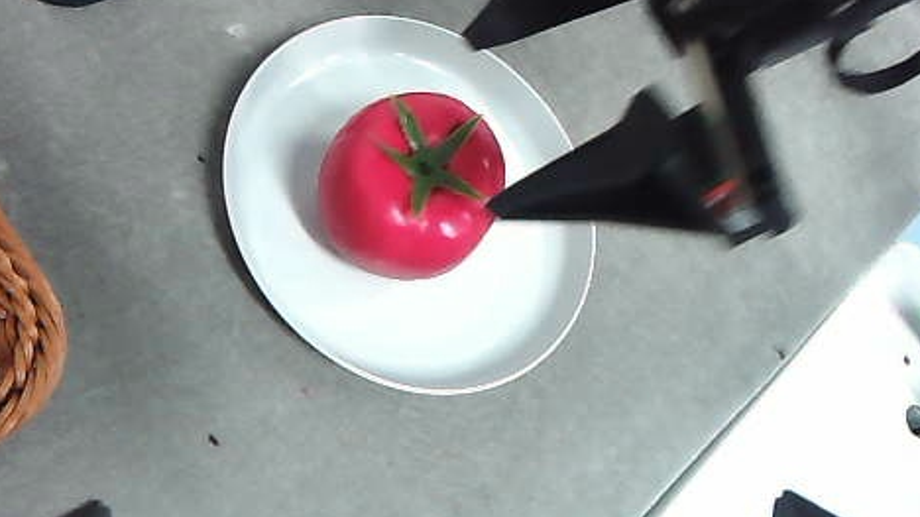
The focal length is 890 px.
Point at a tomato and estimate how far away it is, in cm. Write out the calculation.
Pixel: (411, 177)
Edge pixels: (381, 275), (438, 95)
Size in the image = sqrt((438 - 381)^2 + (275 - 95)^2) = 189 px
Actual size: about 7.9 cm
Depth = focal length * actual size / size in the image = 890 * 7.9 / 189 = 37.2 cm
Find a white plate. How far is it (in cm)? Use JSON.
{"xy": [466, 329], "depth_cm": 41.9}
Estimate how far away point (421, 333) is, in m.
0.408
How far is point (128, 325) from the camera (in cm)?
35.7
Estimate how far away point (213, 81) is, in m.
0.402
